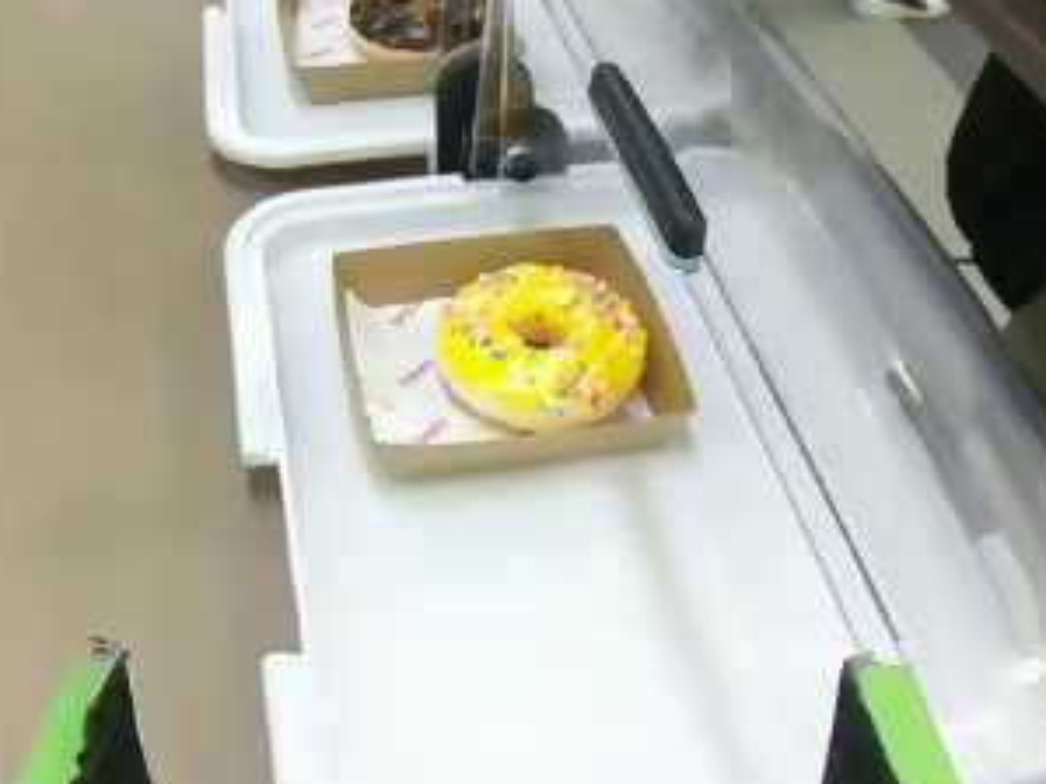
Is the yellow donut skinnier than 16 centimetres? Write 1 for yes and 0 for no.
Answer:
1
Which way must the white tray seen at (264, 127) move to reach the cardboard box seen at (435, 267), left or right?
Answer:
right
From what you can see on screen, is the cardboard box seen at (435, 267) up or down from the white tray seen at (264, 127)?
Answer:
down
